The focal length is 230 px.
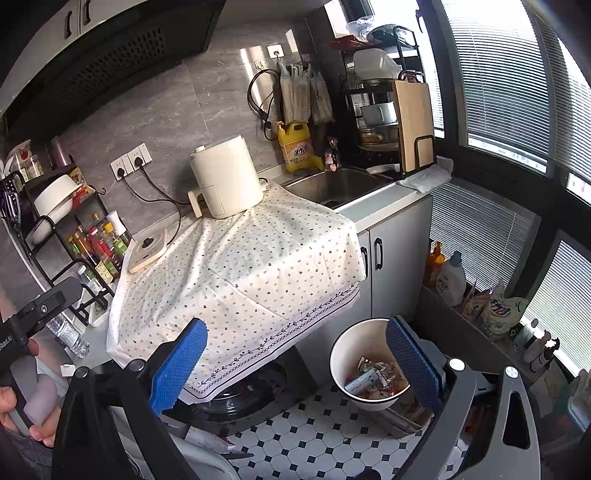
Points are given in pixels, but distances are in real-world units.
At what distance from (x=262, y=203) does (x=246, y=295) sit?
15.68 inches

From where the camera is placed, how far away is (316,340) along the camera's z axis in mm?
774

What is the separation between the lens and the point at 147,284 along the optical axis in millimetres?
583

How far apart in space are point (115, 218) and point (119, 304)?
1.323 ft

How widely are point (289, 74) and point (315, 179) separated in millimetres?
498

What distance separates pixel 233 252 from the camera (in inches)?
23.40

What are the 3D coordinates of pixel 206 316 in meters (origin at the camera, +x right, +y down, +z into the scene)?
(-0.205, 0.145, 0.483)

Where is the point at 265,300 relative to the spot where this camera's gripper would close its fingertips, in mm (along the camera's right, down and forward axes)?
(-72, 77, 404)

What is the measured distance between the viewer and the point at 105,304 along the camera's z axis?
0.50m

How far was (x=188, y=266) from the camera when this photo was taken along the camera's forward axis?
59.9 centimetres

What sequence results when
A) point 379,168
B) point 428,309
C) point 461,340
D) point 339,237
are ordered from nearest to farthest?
point 339,237
point 379,168
point 461,340
point 428,309

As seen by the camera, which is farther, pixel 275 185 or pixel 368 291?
pixel 275 185

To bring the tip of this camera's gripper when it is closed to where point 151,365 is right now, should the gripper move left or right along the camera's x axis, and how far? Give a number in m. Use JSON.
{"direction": "left", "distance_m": 0.059}

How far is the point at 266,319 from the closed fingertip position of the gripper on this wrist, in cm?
45.5

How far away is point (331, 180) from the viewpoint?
93.4cm

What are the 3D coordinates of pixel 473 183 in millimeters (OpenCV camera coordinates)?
(660, -258, 622)

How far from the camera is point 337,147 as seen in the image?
0.88 m

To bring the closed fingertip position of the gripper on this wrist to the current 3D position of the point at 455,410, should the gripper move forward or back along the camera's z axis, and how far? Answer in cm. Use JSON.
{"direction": "back", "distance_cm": 8.6}

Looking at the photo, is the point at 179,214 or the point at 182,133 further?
the point at 179,214

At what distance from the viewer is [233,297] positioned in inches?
19.33

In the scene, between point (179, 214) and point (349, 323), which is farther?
point (179, 214)

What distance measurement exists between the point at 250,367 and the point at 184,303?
30.3cm

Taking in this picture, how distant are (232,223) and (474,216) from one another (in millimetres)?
920

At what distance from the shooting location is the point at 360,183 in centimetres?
84.8

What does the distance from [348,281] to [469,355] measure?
0.84 metres

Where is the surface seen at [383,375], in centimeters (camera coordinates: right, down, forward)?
(27.6, 38.4, 60.0)

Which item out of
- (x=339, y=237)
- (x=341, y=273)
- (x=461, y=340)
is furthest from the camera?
(x=461, y=340)
